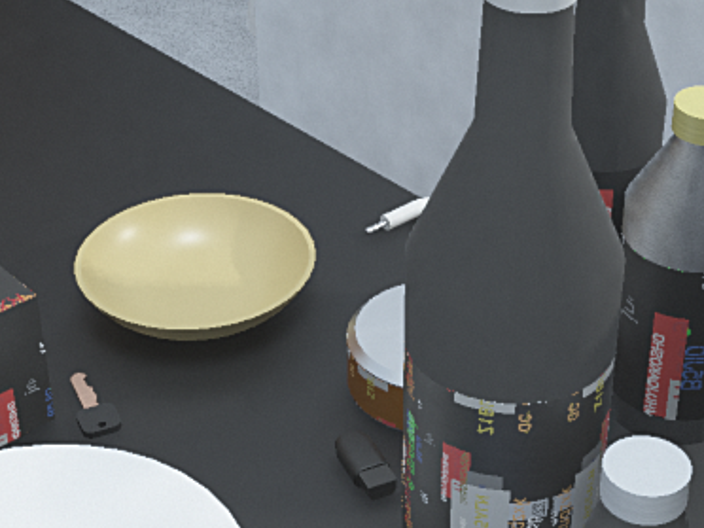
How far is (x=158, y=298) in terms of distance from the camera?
32.64 inches

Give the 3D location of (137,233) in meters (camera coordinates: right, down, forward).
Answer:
(-0.115, -0.016, 0.856)

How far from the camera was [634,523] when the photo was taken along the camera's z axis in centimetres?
52.4

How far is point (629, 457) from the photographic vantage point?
53.1cm

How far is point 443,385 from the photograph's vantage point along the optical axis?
0.54 meters

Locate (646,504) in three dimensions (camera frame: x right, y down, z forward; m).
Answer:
(0.097, 0.080, 0.518)

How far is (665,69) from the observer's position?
112.0 centimetres

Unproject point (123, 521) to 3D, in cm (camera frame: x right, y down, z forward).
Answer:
(-9.8, 11.0, 68.6)

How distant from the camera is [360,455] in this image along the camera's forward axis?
28.18 inches

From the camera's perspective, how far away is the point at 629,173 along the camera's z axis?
0.72 m

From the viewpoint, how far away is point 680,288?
2.245 feet

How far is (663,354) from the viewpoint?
0.71 metres
